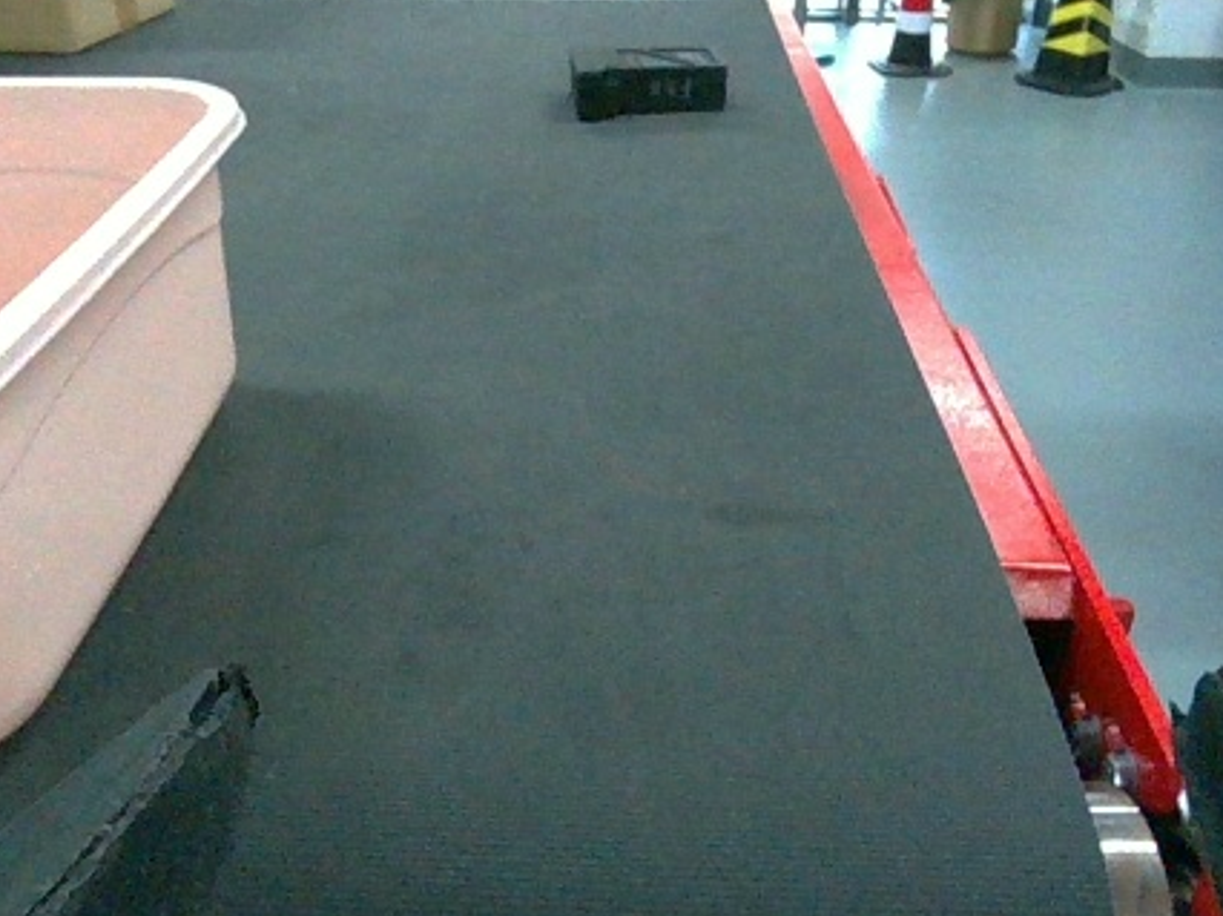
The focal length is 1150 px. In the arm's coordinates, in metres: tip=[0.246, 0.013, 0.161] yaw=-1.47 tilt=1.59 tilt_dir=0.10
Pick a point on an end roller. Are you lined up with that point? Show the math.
End roller: at (1132, 880)
Spot straight below the gripper: below the picture
Error right in the picture ≈ 0.152 m
Error up in the picture ≈ 0.167 m
Picture right, in the arm's axes = (cos(yaw), sin(yaw)) = (cos(-1.47), sin(-1.47)) = (0.101, -0.995)
Picture up, in the arm's axes = (-sin(yaw), cos(yaw)) = (0.995, 0.101)
Move = error right × picture right + error up × picture up = 0.152 × (0.101, -0.995) + 0.167 × (0.995, 0.101) = (0.182, -0.134) m
Goal = tip + move = (0.246, 0.013) + (0.182, -0.134) = (0.428, -0.121) m
Distance to move = √(0.182² + (-0.134)²) = 0.226 m
Lined up (within 0.02 m)? 0.226 ≥ 0.02, so no
